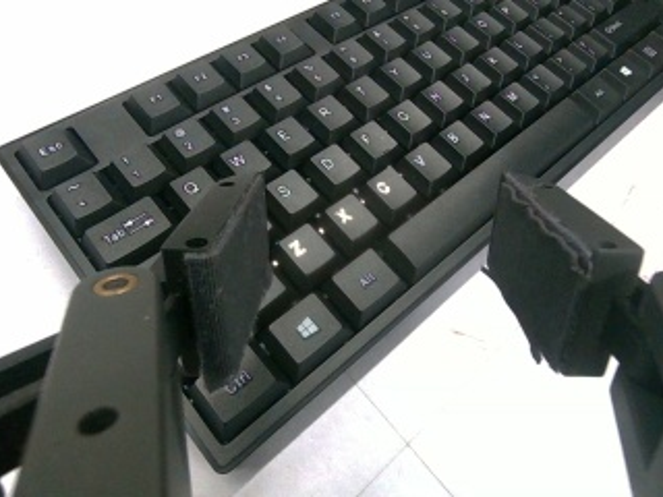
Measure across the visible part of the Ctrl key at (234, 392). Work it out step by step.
True size ~ 2.0 cm
Edges: (204, 418), (264, 367)
Apparent size = sqrt((264 - 204)**2 + (418 - 367)**2) = 79 px
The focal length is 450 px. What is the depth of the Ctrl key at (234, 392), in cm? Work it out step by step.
Distance = focal length * true size / apparent size = 450 * 2.0 / 79 = 11.4 cm
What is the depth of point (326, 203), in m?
0.152
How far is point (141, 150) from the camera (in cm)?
14.8
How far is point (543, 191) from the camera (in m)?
0.098
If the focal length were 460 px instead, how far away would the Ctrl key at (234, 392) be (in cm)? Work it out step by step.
Distance = focal length * true size / apparent size = 460 * 2.0 / 79 = 11.6 cm
